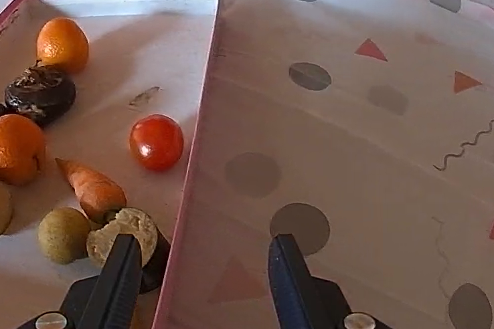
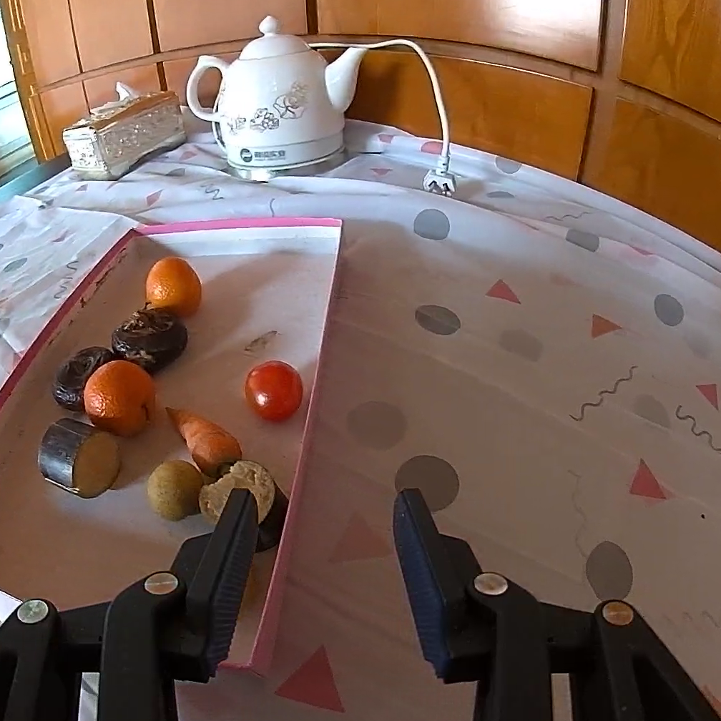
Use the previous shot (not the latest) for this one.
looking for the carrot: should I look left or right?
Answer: left
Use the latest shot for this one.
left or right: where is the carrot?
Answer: left
